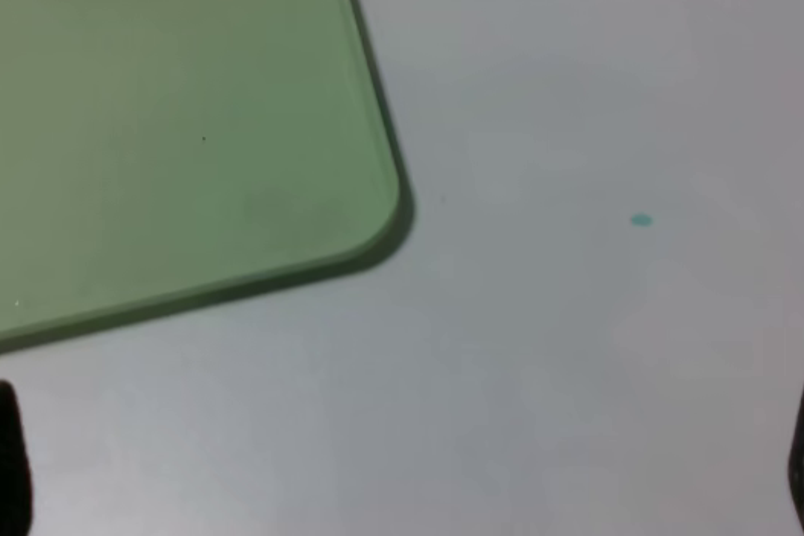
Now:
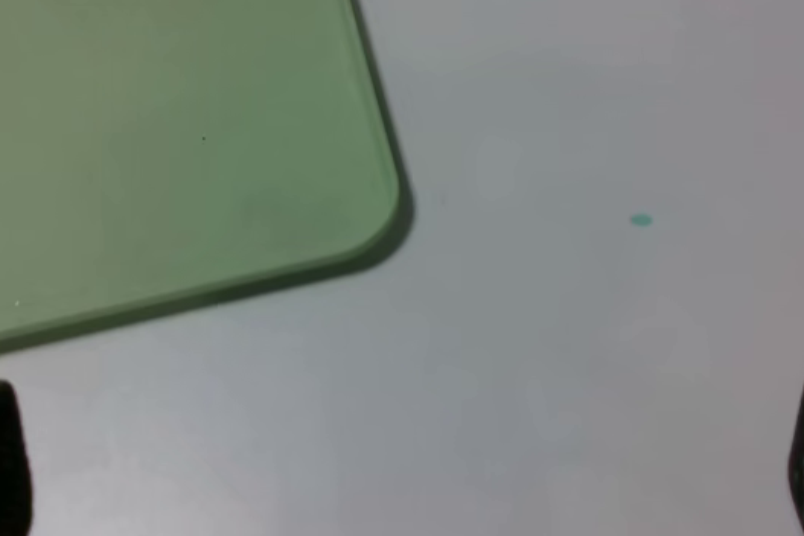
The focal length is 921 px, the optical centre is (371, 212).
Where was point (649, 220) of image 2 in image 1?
[649, 219]
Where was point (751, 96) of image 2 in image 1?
[751, 97]
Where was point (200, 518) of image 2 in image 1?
[200, 518]
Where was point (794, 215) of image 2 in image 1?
[793, 216]
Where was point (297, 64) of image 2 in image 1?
[298, 64]
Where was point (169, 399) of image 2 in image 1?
[170, 399]
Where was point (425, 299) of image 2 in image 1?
[425, 299]
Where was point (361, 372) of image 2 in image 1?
[361, 372]
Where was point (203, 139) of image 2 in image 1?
[203, 139]
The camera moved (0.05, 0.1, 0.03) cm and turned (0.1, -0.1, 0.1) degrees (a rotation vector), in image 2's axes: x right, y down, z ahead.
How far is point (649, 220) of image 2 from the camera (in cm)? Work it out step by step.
Same point in image 1: (649, 219)
Lens distortion: small
Corrected for the turn = (649, 219) rotated by (-0.1, 0.1, -0.1) degrees = (651, 220)
Shift in x = 651 - 649 = 2 px, too small to triangulate
Depth ≈ 40.3 cm
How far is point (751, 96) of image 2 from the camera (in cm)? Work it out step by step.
Same point in image 1: (751, 97)
Lens distortion: small
Corrected for the turn = (751, 97) rotated by (-0.1, 0.1, -0.1) degrees = (753, 98)
Shift in x = 753 - 751 = 2 px, too small to triangulate
Depth ≈ 43.1 cm
